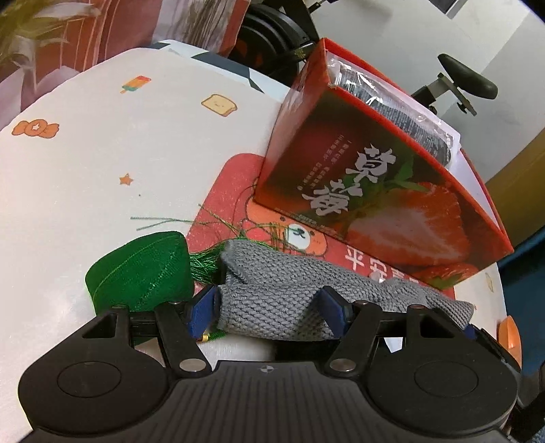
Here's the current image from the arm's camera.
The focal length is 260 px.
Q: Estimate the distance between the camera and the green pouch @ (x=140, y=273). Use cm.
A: 10.9 cm
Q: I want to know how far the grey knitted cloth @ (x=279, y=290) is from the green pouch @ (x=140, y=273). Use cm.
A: 7.6 cm
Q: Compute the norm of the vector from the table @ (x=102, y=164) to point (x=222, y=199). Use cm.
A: 11.2 cm
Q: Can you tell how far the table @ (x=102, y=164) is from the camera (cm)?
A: 17.9 cm
